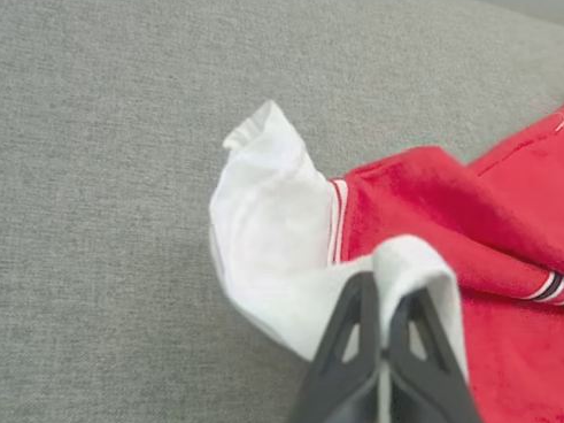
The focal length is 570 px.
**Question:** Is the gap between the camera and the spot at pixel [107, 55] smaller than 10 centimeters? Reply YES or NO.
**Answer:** NO

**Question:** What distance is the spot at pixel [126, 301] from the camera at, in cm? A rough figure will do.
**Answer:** Roughly 19 centimeters from the viewpoint.

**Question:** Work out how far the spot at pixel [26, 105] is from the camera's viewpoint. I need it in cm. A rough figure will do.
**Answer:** I'd say 23 centimeters.

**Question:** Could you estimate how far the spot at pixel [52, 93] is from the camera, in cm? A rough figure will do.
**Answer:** That's 24 centimeters.

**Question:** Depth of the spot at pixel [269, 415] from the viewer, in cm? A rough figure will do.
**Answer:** It's roughly 18 centimeters from the lens.

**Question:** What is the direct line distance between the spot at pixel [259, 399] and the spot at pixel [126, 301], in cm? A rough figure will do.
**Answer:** Estimated: 5 centimeters.

